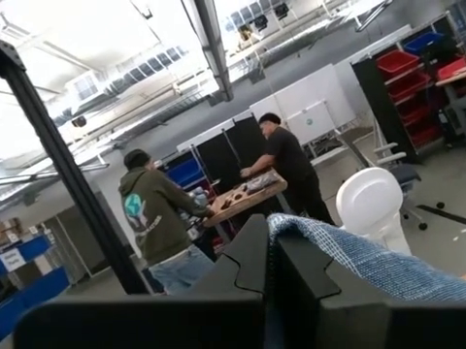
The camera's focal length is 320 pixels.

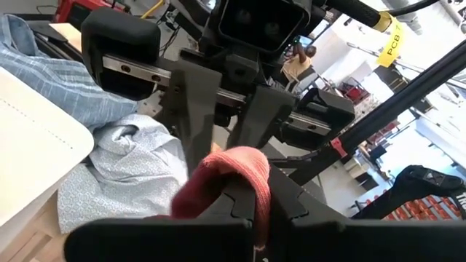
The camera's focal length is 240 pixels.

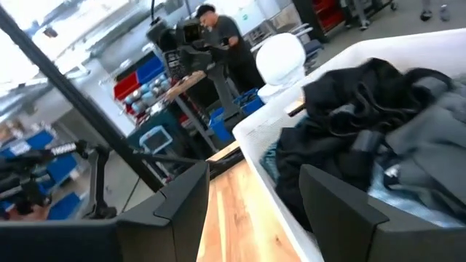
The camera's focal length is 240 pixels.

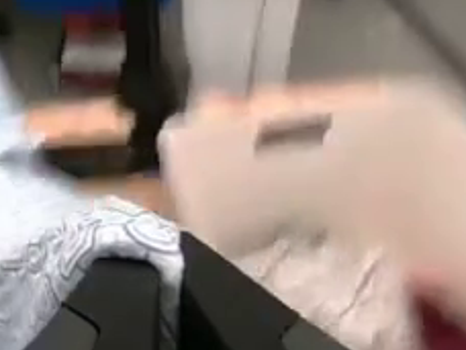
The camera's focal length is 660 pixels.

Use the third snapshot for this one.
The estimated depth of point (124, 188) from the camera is 4.26 meters.
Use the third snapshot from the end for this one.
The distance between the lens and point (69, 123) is 0.23 meters.
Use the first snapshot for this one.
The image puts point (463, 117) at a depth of 3.78 meters.
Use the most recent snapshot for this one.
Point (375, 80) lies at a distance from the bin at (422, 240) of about 1.94 meters.
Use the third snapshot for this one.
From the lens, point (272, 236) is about 0.47 meters away.
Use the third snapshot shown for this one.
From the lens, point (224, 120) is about 0.78 meters away.
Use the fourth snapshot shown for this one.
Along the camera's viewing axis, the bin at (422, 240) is 0.78 meters out.
